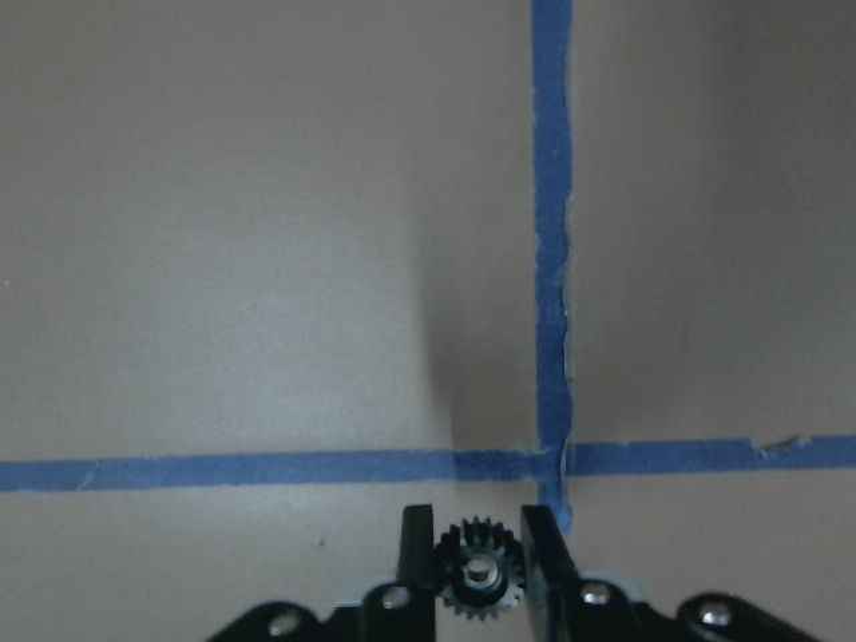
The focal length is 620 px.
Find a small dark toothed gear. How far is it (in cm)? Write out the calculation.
Location: (479, 555)
Opposite edges: (475, 518), (484, 618)
Apparent span = sqrt((484 - 475)**2 + (618 - 518)**2) = 100 px
Actual span ~ 2.3 cm
Distance from the camera = focal length * actual span / apparent span = 620 * 2.3 / 100 = 14.3 cm
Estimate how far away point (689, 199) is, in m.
0.163
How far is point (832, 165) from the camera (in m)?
0.159
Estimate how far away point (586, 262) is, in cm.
16.8
